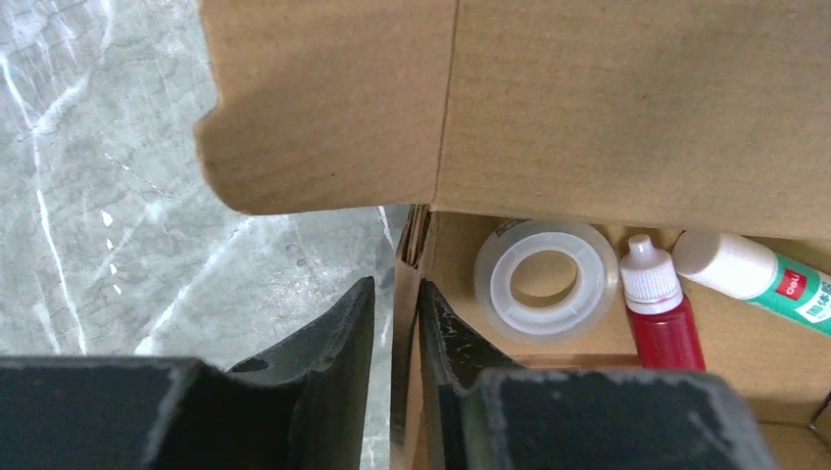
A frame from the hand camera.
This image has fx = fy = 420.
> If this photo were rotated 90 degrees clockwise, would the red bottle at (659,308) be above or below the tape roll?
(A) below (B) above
A
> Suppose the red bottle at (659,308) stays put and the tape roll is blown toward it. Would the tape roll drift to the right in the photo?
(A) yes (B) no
A
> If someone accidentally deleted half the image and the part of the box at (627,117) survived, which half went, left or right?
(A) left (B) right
A
